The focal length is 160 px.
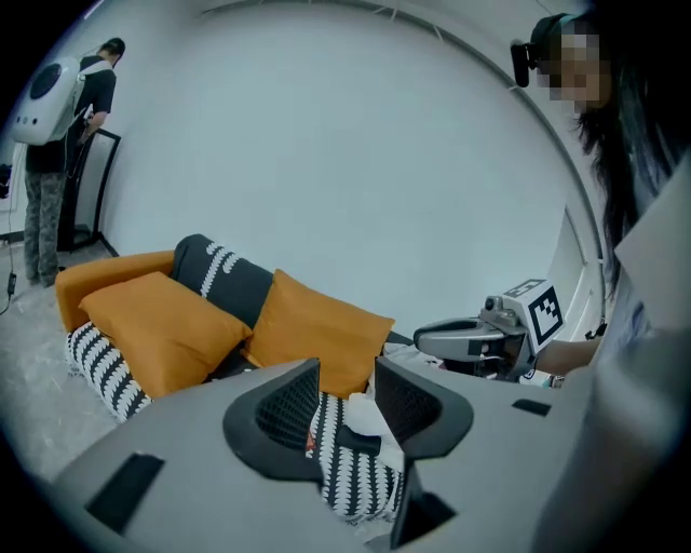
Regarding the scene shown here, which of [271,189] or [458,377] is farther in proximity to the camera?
[271,189]

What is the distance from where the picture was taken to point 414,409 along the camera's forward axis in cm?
6.9

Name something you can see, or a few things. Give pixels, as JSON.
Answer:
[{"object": "white backpack", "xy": [43, 112]}]

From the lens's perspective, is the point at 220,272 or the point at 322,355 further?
the point at 220,272

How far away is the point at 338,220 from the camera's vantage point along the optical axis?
67.8 cm

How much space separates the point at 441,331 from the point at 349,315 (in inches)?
17.10

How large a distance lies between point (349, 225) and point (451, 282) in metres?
0.596

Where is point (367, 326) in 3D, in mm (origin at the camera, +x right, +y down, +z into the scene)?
(85, 188, 626)

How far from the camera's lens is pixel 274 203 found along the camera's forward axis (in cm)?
65.3

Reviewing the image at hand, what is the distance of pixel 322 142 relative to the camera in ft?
1.945

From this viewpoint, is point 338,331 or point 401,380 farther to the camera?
point 338,331

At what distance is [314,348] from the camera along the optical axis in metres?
0.550

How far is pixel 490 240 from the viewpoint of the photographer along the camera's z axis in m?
0.712

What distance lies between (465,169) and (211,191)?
128.9cm

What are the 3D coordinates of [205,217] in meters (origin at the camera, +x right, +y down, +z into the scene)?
(-0.712, -0.314, 0.647)

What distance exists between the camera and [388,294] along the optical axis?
0.760 metres

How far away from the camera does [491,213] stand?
676 mm

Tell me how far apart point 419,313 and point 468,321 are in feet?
2.055
